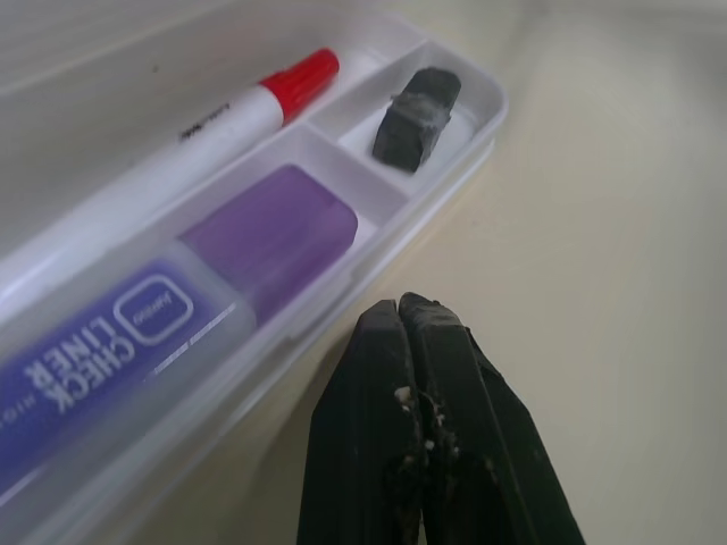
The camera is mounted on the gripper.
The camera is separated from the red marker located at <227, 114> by 11.7 centimeters.
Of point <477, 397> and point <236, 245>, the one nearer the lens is point <477, 397>.
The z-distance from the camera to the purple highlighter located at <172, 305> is 8.0 centimeters.
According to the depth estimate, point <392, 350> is 7.3 centimeters from the camera.
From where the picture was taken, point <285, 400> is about 9.6 centimeters away.
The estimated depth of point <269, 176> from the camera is 10.3 centimeters.
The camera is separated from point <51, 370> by 6.8 centimeters.
